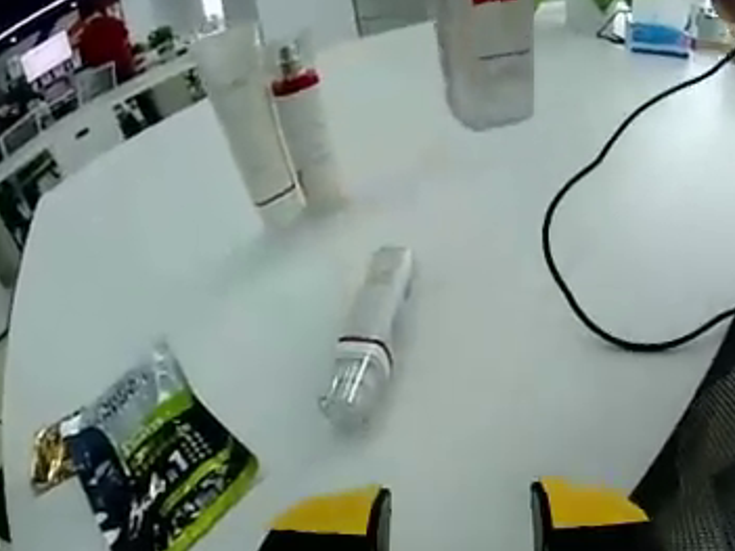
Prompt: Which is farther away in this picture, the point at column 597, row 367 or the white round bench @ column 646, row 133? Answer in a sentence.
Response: Between the point at column 597, row 367 and the white round bench @ column 646, row 133, the object deeper in the scene is the white round bench @ column 646, row 133.

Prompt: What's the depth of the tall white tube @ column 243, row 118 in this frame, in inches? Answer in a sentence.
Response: The z-distance from the camera to the tall white tube @ column 243, row 118 is 13.2 inches.

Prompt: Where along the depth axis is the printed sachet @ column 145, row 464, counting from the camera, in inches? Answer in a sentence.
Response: The distance between the lens and the printed sachet @ column 145, row 464 is 9.2 inches.

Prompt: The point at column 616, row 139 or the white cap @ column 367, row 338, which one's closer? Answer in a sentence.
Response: Comparing the white cap @ column 367, row 338 and the point at column 616, row 139, the smaller distance from the camera belongs to the white cap @ column 367, row 338.

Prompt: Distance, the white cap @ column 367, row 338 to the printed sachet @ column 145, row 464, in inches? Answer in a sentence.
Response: The actual distance between the white cap @ column 367, row 338 and the printed sachet @ column 145, row 464 is close to 6.4 inches.

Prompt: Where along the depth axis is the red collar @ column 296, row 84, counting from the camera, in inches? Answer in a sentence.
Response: The camera is separated from the red collar @ column 296, row 84 by 13.4 inches.

